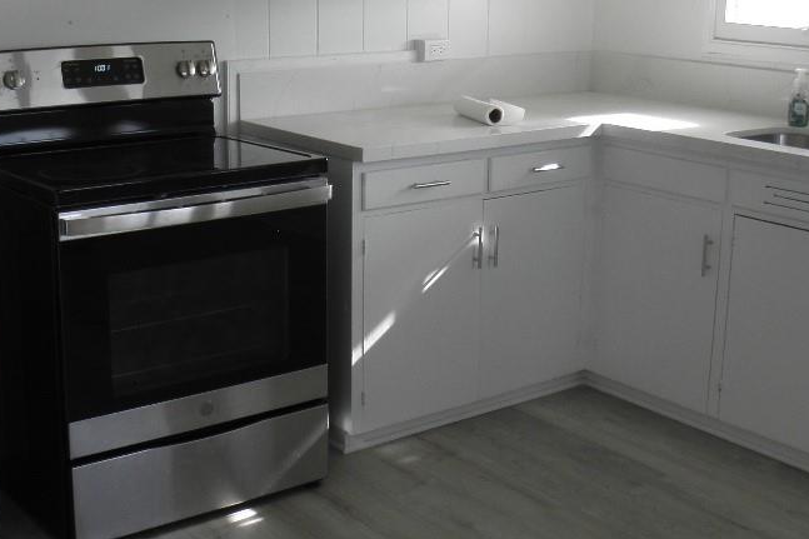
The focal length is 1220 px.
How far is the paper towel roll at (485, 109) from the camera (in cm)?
365.6
